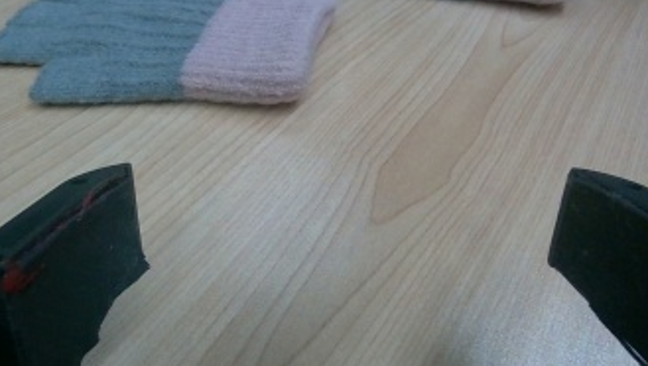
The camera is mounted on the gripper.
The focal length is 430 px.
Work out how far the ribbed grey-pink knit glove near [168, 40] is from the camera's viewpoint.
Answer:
0.193m
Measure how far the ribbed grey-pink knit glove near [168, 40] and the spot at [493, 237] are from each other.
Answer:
0.161m
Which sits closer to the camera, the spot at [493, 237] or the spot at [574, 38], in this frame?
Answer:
the spot at [493, 237]
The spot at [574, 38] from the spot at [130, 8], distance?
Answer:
0.226m
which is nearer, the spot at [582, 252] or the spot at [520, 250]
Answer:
the spot at [582, 252]
